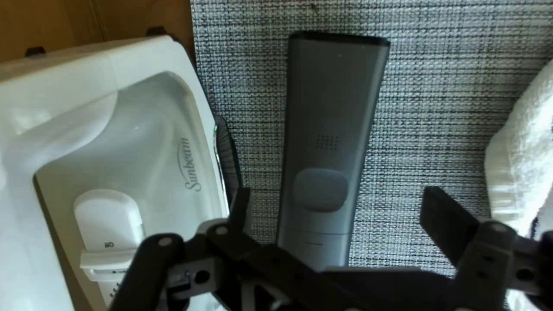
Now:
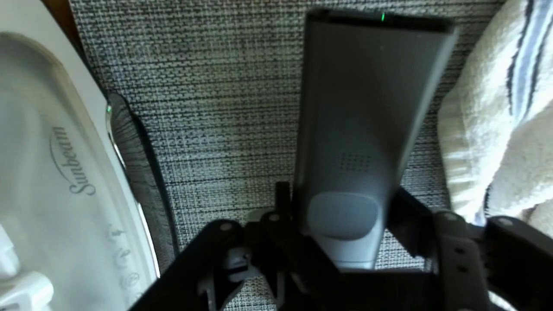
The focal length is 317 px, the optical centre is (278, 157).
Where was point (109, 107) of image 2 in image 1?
[216, 127]
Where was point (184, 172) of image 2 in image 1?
[257, 182]
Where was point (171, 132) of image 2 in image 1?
[252, 147]
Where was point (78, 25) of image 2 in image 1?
[198, 62]
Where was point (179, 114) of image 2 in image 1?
[260, 133]
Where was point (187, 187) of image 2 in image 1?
[258, 194]
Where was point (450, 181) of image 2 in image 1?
[494, 211]
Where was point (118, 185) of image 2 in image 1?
[214, 183]
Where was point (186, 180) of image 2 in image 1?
[258, 189]
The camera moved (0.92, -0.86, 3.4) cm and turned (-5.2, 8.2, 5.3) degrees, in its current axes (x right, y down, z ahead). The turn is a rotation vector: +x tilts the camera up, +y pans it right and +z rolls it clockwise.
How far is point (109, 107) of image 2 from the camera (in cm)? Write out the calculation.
Same point in image 1: (216, 127)
Lens distortion: small
Corrected for the turn = (216, 127) rotated by (5.2, -8.2, -5.3) degrees = (162, 104)
Parallax in x = 162 - 109 = 53 px
Pixels from centre = 162 - 278 = -116 px
Depth = (focal length * move right - pixels from centre * move ahead) / parallax = (317 * 0.92 - (-116) * 3.4) / 53 = (291.64 - (-394.4)) / 53 = 686.04 / 53 = 12.9 cm
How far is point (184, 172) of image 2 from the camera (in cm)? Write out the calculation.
Same point in image 1: (257, 182)
Lens distortion: small
Corrected for the turn = (257, 182) rotated by (5.2, -8.2, -5.3) degrees = (212, 157)
Parallax in x = 212 - 184 = 28 px
Pixels from centre = 212 - 278 = -66 px
Depth = (focal length * move right - pixels from centre * move ahead) / parallax = (317 * 0.92 - (-66) * 3.4) / 28 = (291.64 - (-224.4)) / 28 = 516.04 / 28 = 18.4 cm
